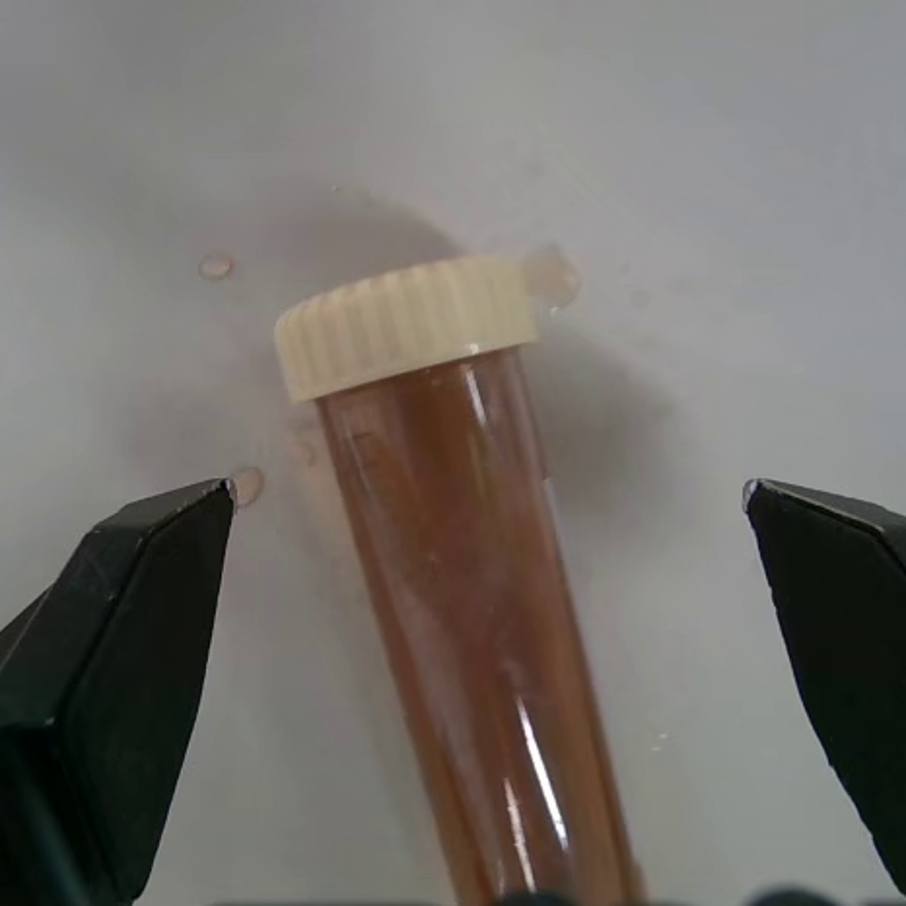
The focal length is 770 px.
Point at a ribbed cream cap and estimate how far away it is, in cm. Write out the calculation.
Position in the image: (385, 325)
Endpoints: (278, 355), (526, 289)
Size in the image = √((526 - 278)² + (355 - 289)²) = 257 px
True size ≈ 3.5 cm
Depth = focal length · true size / size in the image = 770 · 3.5 / 257 = 10.5 cm
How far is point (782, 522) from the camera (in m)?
0.095
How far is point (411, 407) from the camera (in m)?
0.098
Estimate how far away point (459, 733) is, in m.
0.108
